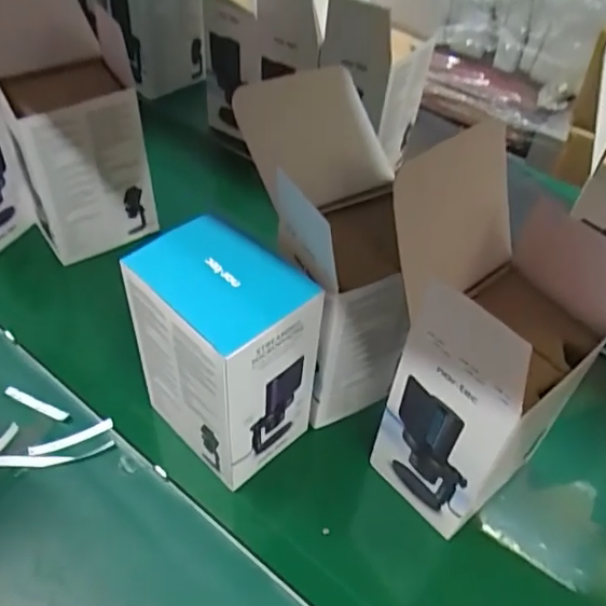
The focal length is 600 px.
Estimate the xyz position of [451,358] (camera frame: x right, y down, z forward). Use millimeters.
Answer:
(118, 44, 479)

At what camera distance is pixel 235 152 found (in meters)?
1.062

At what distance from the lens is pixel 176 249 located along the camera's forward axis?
55.3cm

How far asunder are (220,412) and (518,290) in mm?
296

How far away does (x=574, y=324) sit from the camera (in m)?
0.531

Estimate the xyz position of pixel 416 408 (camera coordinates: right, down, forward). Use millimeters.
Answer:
(104, 96, 553)

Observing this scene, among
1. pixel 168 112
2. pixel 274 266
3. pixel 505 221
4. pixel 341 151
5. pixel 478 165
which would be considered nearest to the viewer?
pixel 478 165

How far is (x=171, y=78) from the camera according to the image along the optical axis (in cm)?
115.8

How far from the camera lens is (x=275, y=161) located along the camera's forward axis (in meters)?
0.612

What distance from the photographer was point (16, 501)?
62.0 centimetres

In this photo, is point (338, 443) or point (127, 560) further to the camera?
point (338, 443)

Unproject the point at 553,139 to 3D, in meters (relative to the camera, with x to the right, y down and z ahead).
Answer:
(0.569, -0.371, 1.368)

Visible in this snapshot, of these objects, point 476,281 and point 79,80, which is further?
point 79,80

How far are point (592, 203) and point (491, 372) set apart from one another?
1.063ft

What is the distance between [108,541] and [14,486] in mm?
118

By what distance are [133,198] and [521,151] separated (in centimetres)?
96.2

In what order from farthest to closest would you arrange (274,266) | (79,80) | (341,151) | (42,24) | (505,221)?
(42,24) → (79,80) → (341,151) → (274,266) → (505,221)

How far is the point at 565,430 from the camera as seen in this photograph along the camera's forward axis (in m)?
0.939

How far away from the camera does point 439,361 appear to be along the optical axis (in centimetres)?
49.2

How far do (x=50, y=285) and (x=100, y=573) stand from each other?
0.443 m

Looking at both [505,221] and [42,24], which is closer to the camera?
[505,221]

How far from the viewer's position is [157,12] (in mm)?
992

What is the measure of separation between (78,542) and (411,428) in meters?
0.348
